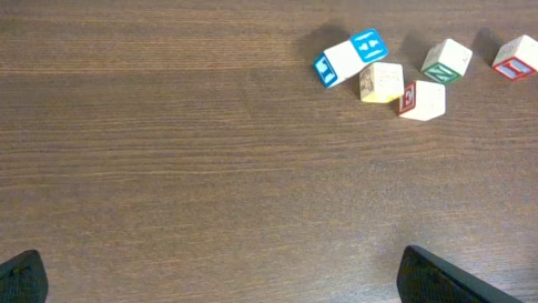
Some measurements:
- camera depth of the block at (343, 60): 347 mm.
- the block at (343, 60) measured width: 31 mm.
